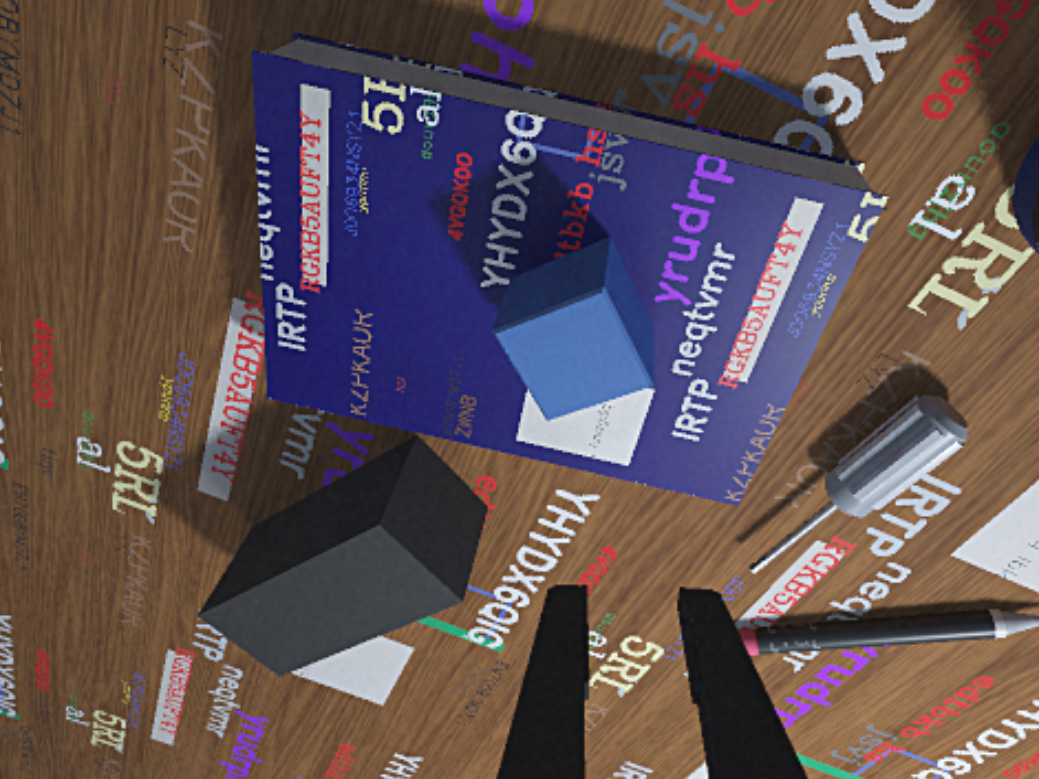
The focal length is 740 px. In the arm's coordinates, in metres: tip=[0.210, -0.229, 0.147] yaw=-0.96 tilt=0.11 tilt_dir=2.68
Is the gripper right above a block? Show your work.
Block: pixel (576, 332)
Going straight down, the gripper lands at: (643, 284)
Error right in the picture: about -0.017 m
Error up in the picture: about 0.001 m
Picture right, in the arm's axes = (cos(yaw), sin(yaw)) = (cos(-0.96), sin(-0.96)) = (0.574, -0.819)
Picture up, in the arm's axes = (-sin(yaw), cos(yaw)) = (0.819, 0.574)
Move = error right * picture right + error up * picture up = -0.017 * (0.574, -0.819) + 0.001 * (0.819, 0.574) = (-0.009, 0.014) m
Target = tip + move = (0.210, -0.229) + (-0.009, 0.014) = (0.201, -0.215) m
Length of the move = sqrt((-0.009)^2 + 0.014^2) = 0.017 m
Lined up (within 0.02 m)? 0.017 < 0.02, so yes
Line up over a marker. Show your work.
Marker: pixel (887, 632)
Going straight down, the gripper lands at: (643, 284)
Error right in the picture: about 0.127 m
Error up in the picture: about -0.182 m
Picture right, in the arm's axes = (cos(yaw), sin(yaw)) = (cos(-0.96), sin(-0.96)) = (0.574, -0.819)
Picture up, in the arm's axes = (-sin(yaw), cos(yaw)) = (0.819, 0.574)
Move = error right * picture right + error up * picture up = 0.127 * (0.574, -0.819) + (-0.182) * (0.819, 0.574) = (-0.076, -0.208) m
Target = tip + move = (0.210, -0.229) + (-0.076, -0.208) = (0.134, -0.437) m
Length of the move = sqrt((-0.076)^2 + (-0.208)^2) = 0.221 m
Lined up already (within 0.02 m)? 0.221 >= 0.02, so no
